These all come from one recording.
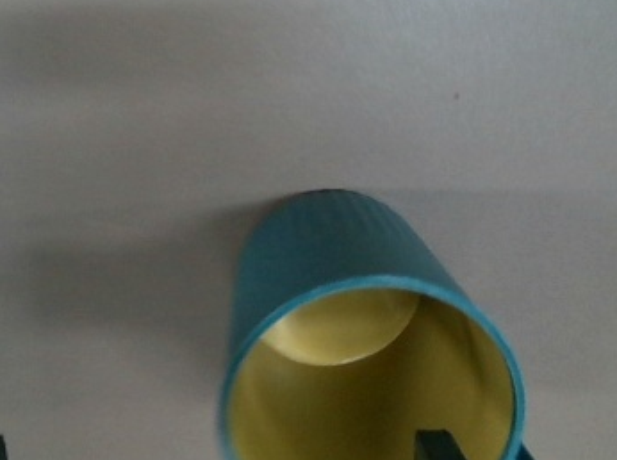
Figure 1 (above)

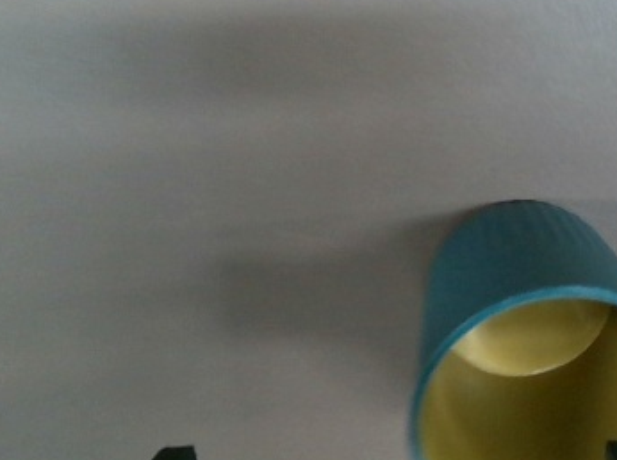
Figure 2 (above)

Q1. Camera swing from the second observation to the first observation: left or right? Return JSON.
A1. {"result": "right"}

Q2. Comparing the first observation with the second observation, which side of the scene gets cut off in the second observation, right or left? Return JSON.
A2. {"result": "right"}

